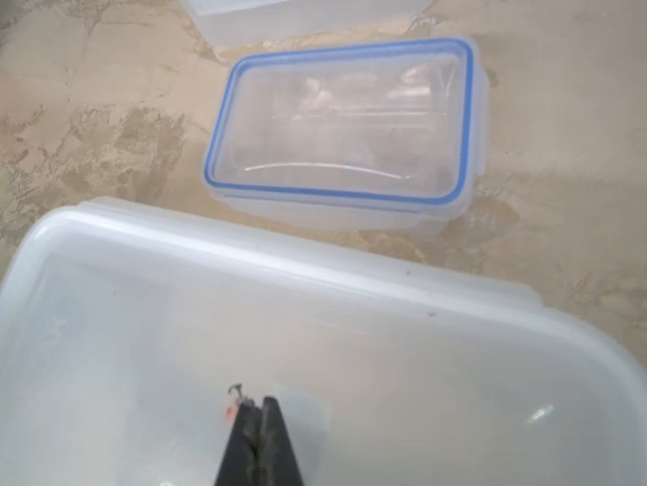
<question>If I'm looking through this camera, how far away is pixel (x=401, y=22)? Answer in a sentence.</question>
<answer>From the viewpoint of this photo, pixel (x=401, y=22) is 0.27 m away.</answer>
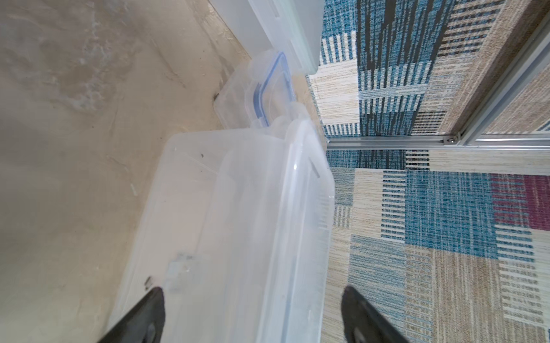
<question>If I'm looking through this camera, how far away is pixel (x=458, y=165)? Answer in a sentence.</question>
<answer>From the viewpoint of this photo, pixel (x=458, y=165) is 0.69 m away.</answer>
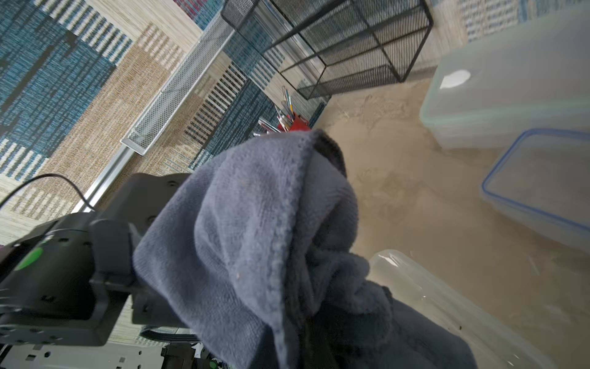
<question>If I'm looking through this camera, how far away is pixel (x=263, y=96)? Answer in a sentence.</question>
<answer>From the viewpoint of this photo, pixel (x=263, y=96) is 0.70 m away.</answer>
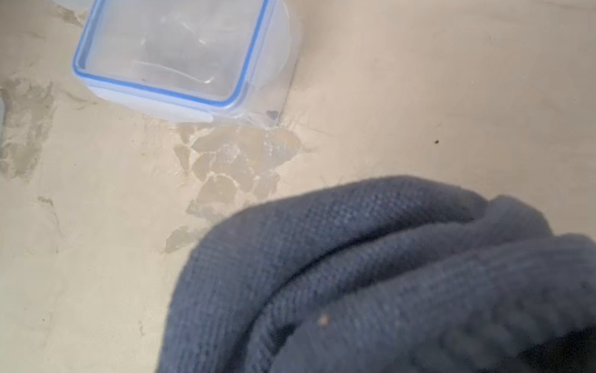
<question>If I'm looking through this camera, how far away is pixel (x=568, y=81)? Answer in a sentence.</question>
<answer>From the viewpoint of this photo, pixel (x=568, y=81) is 0.21 m away.</answer>
